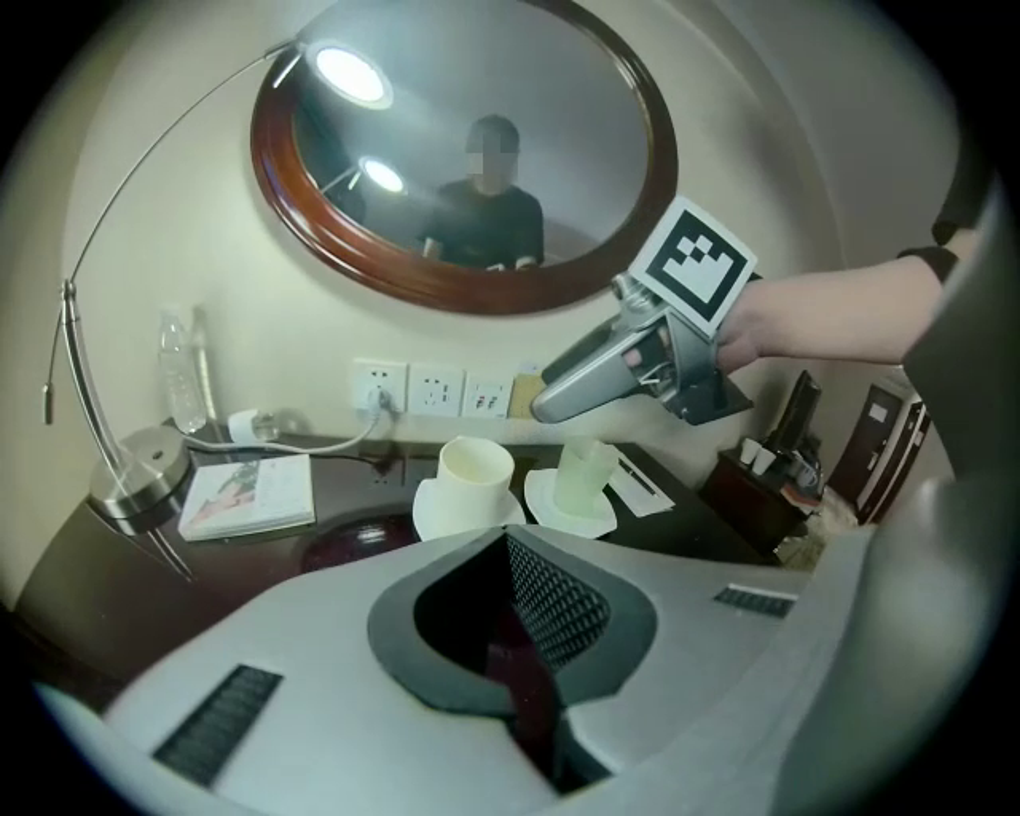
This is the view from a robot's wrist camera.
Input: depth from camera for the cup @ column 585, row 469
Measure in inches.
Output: approximately 11.3 inches
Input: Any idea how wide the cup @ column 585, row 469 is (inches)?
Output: approximately 2.5 inches
